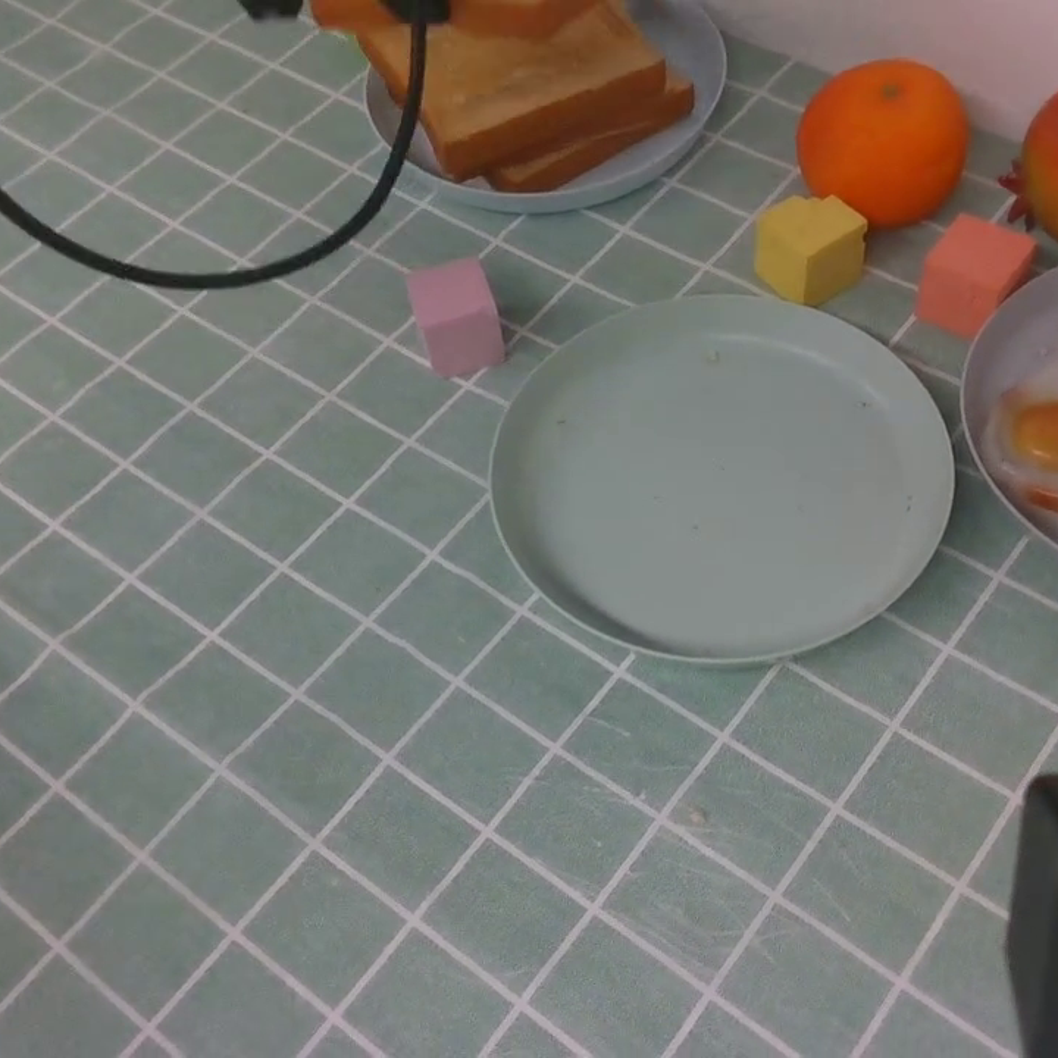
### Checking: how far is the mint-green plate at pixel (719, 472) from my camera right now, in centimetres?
55.5 centimetres

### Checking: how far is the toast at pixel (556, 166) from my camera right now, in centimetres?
65.3 centimetres

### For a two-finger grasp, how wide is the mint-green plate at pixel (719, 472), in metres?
0.186 metres

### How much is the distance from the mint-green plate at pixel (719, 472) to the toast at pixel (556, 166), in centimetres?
19.7 centimetres

